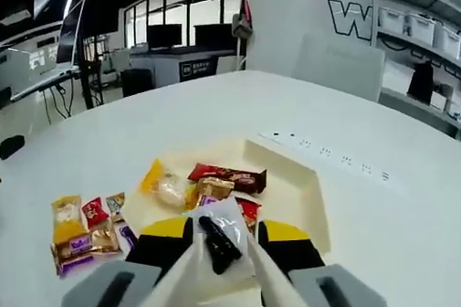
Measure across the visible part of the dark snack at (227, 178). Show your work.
Real size ≈ 9.3 cm
Endpoints: (190, 175), (265, 182)
Size in pixels = √((265 − 190)² + (182 − 175)²) = 75 px
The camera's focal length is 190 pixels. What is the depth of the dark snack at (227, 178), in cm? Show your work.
Depth = focal length × real size ÷ size in pixels = 190 × 9.3 ÷ 75 = 23.6 cm
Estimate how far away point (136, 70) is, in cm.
224.9
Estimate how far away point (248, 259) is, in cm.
13.6
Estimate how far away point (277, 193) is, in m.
0.225
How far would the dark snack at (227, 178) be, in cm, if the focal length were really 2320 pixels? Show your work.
Depth = focal length × real size ÷ size in pixels = 2320 × 9.3 ÷ 75 = 287.7 cm
